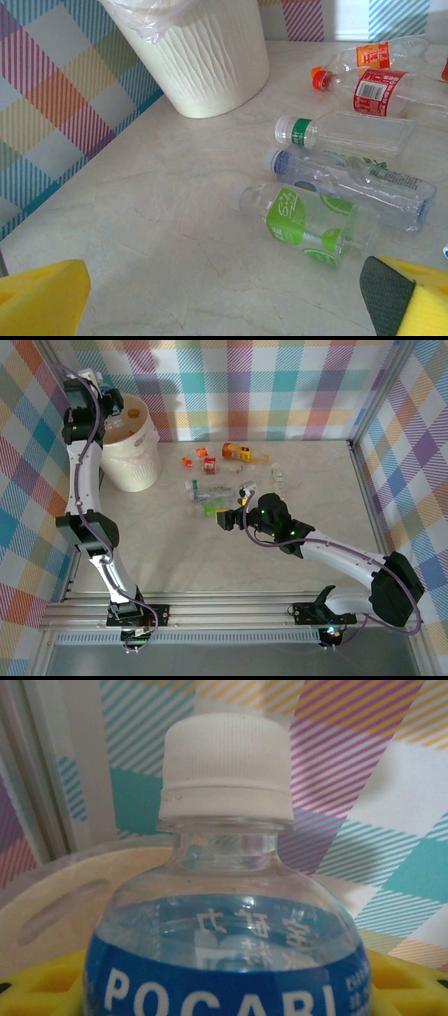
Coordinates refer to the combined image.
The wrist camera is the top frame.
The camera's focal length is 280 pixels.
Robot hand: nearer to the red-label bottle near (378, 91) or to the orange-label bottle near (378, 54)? Closer one's the red-label bottle.
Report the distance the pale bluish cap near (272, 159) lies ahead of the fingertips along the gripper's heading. Roughly 0.251m.
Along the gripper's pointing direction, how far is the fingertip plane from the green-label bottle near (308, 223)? I'd say 0.143m.
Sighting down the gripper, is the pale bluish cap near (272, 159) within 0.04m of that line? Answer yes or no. no
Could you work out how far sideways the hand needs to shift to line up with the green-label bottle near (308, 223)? My estimate is 0.081m to the right.
